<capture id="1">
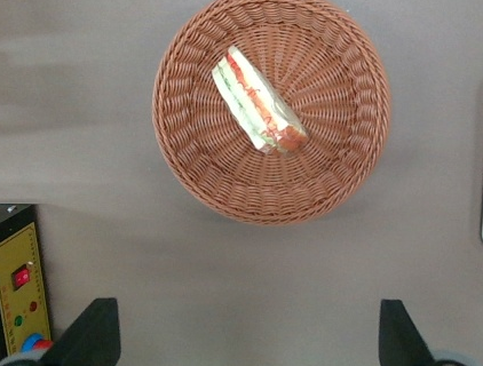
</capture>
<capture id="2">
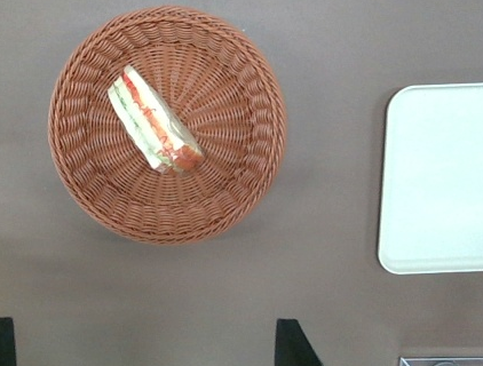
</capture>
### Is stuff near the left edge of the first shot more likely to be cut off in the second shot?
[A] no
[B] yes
B

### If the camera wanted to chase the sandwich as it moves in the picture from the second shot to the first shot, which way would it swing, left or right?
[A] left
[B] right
B

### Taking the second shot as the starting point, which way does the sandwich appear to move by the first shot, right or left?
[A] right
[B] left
A

